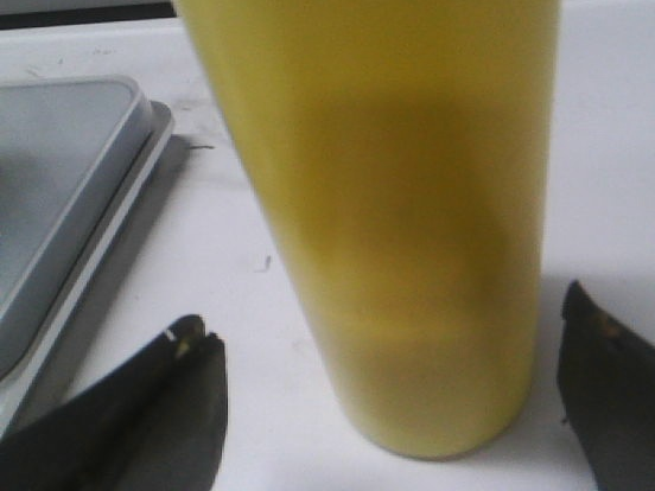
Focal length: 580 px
How much reach is still needed along the approach axis to get level with the scale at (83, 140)? -> 12.8 cm
how much the gripper must go left-right, up-down and front-back for touching the cup? -> left 0.3 cm, up 6.1 cm, back 1.9 cm
The scale: left or right of the hand? -> left
Using the camera on my hand, how far up or down is the scale from where I point? -> up 0.8 cm
